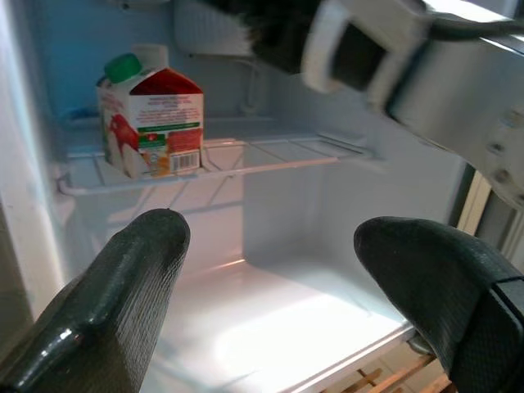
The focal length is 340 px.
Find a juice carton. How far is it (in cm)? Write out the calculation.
Pixel: (151, 123)
Edges: (147, 69), (157, 175)
Size in the image = sqrt((157 - 147)^2 + (175 - 69)^2) = 106 px
Physical size ≈ 8.8 cm
Depth = focal length * physical size / size in the image = 340 * 8.8 / 106 = 28.2 cm
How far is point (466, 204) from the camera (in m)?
0.345
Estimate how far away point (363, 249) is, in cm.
10.4
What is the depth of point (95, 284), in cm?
6.1
